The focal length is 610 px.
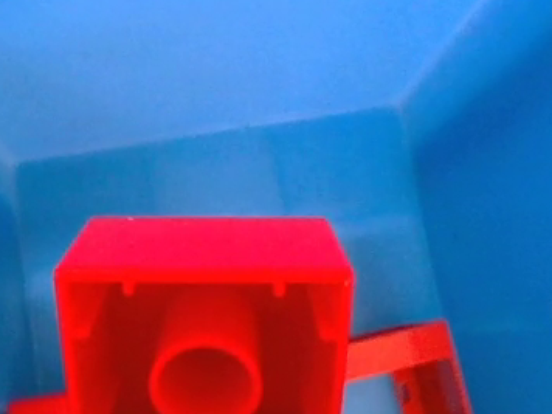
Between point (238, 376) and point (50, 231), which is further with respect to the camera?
point (50, 231)

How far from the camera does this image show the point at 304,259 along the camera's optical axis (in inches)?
2.58

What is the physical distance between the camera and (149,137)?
0.181 meters

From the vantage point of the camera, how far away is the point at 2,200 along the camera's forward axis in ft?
0.539

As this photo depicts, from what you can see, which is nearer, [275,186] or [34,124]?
[34,124]

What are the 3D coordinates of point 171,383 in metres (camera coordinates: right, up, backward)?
(-0.011, -0.019, -0.065)

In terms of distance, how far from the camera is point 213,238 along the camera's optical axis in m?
0.070

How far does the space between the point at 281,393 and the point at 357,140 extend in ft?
0.445

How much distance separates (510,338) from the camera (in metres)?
0.159

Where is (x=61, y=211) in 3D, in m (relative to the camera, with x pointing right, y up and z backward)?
(-0.065, -0.001, -0.179)

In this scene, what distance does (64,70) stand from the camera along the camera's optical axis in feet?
0.439

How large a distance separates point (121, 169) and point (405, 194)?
88 millimetres

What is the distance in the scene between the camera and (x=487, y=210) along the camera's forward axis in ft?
0.534

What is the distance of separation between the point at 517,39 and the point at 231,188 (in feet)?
0.284

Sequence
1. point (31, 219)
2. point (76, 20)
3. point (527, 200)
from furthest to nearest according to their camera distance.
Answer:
point (31, 219)
point (527, 200)
point (76, 20)

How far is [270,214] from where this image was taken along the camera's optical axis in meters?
0.190

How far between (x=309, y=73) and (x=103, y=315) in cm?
11.5
